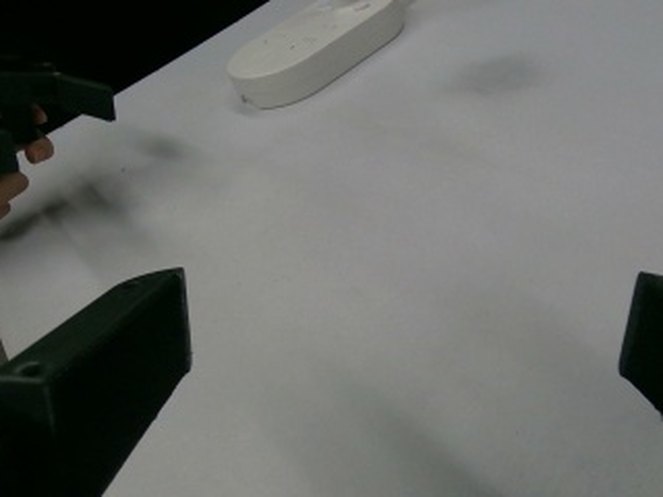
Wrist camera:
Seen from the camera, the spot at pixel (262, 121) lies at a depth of 37.6 cm.
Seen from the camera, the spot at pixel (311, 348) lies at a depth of 20.5 cm.
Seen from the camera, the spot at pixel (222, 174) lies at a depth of 33.8 cm.
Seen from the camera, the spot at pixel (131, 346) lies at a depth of 7.5 cm.
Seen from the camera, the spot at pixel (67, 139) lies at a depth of 49.6 cm.
